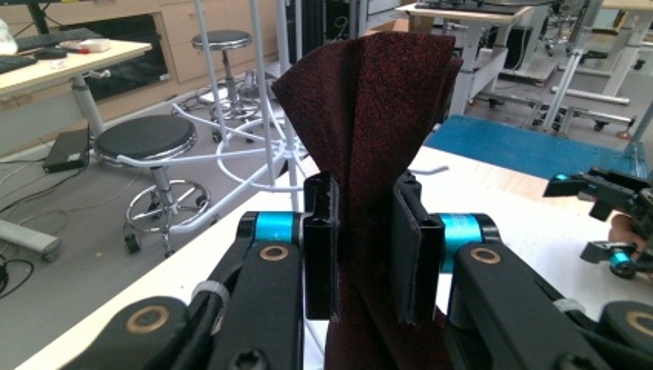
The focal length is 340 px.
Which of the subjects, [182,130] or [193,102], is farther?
[193,102]

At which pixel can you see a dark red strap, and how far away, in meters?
(378, 116), 0.085 meters

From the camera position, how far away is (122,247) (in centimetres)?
131.5

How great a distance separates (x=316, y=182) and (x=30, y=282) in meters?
1.543

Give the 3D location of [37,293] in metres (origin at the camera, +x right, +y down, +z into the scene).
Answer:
(-0.991, 0.373, 1.139)

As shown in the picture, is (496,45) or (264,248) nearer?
(264,248)

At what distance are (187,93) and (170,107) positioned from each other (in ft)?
0.840

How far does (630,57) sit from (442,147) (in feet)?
6.543

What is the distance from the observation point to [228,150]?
199.1cm

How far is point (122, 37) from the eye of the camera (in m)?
2.154

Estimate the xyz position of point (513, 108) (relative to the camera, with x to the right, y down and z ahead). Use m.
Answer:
(1.419, -0.579, 2.523)

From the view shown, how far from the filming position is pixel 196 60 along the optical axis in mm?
2676

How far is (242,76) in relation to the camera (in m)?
2.926

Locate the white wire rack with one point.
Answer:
[262, 145]

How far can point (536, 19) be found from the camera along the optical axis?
292.3cm

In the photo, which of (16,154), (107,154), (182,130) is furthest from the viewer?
(16,154)

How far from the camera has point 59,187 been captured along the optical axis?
1646 millimetres

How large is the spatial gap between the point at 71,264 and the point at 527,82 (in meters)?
3.527

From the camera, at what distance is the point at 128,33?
217.6 cm
